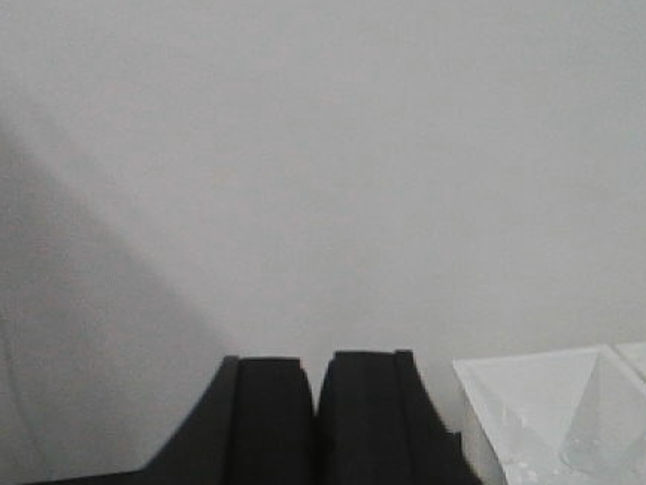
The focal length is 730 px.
What distance is the spot at pixel x=428, y=15 from the camera at? Tell me briefly.
Around 70.5 centimeters.

What distance is the spot at pixel x=588, y=130 from the camera at? Tell me briefly.
Around 73.7 centimeters.

What distance is the spot at pixel x=18, y=220 from the camera at? Tell me briefly.
Around 74.2 centimeters.

What distance is the spot at pixel x=566, y=51 from the camera at? Tell me briefly.
Around 71.6 centimeters.

What distance is the spot at pixel x=418, y=208 from the camera at? Tell me briefly.
Around 75.1 centimeters.

What distance is the spot at pixel x=315, y=305 from the camera at? Tell me briefly.
Around 77.4 centimeters.

Please tell me the depth of the spot at pixel x=466, y=349 as seen from the camera. Tell me briefly.
79.4 centimeters or so.

For the log: distance between the spot at pixel x=588, y=130 and the spot at pixel x=18, y=220? Tell me briefly.
Straight line: 57.8 centimeters.

